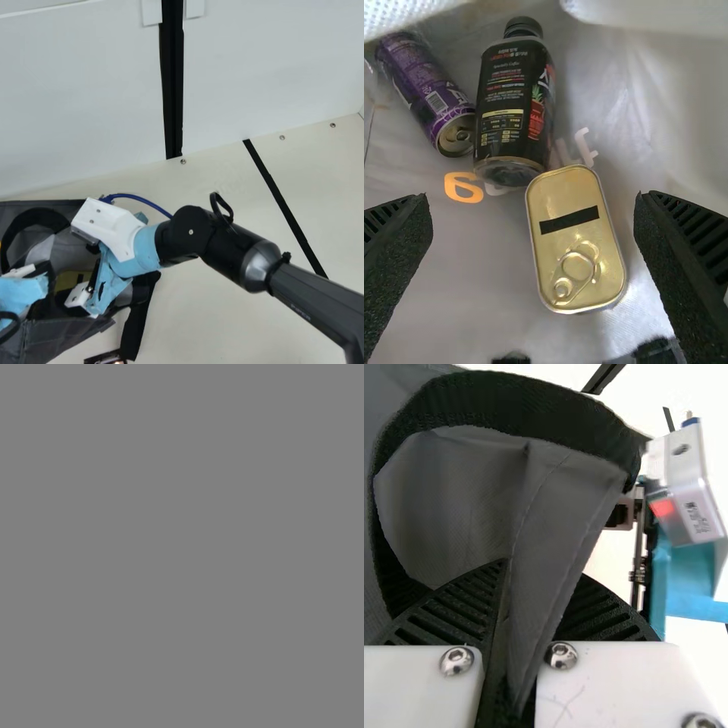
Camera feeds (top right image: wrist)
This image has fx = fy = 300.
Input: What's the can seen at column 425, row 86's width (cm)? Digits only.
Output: 5.5
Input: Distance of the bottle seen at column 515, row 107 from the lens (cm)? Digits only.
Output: 24.3
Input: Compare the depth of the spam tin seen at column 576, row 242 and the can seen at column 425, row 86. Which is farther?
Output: can
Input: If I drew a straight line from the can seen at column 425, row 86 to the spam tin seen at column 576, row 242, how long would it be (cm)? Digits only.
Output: 23.1
